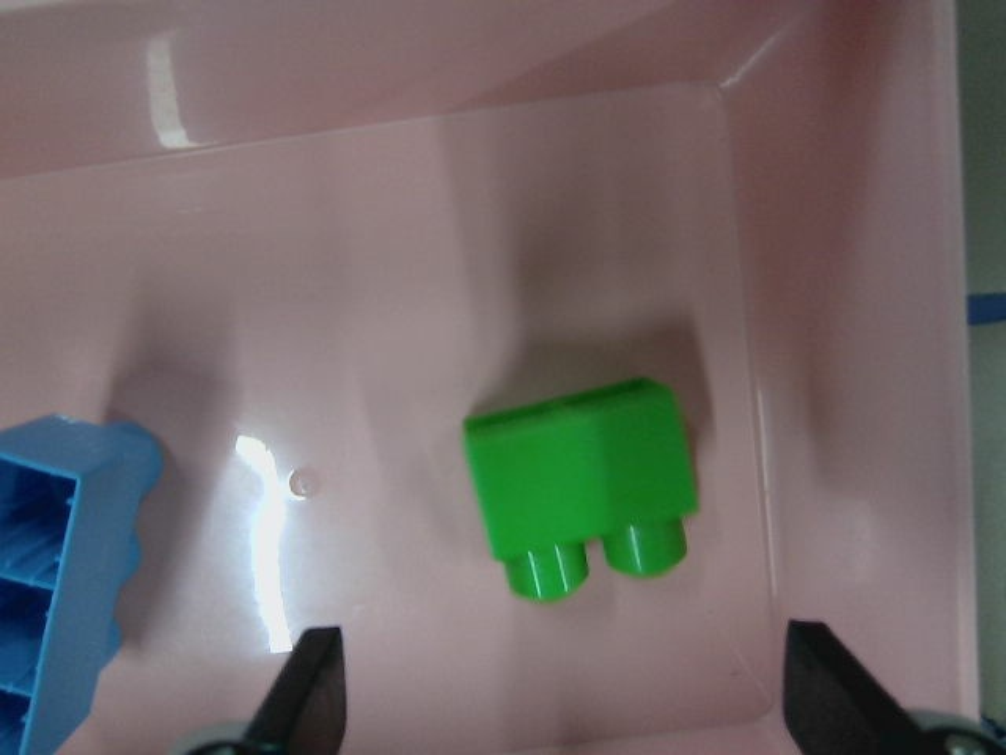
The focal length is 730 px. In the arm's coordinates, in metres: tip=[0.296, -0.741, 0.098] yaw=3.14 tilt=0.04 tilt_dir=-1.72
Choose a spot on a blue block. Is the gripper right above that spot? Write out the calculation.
Blue block: pixel (54, 452)
Going straight down, the gripper lands at: (545, 554)
Error right in the picture: about -0.134 m
Error up in the picture: about 0.038 m
Picture right, in the arm's axes = (cos(yaw), sin(yaw)) = (cos(3.14), sin(3.14)) = (-1.000, 0.002)
Picture up, in the arm's axes = (-sin(yaw), cos(yaw)) = (-0.002, -1.000)
Move = error right * picture right + error up * picture up = -0.134 * (-1.000, 0.002) + 0.038 * (-0.002, -1.000) = (0.134, -0.038) m
Goal = tip + move = (0.296, -0.741) + (0.134, -0.038) = (0.430, -0.779) m
Distance to move = sqrt(0.134^2 + (-0.038)^2) = 0.139 m
Lined up (within 0.02 m)? 0.139 >= 0.02, so no
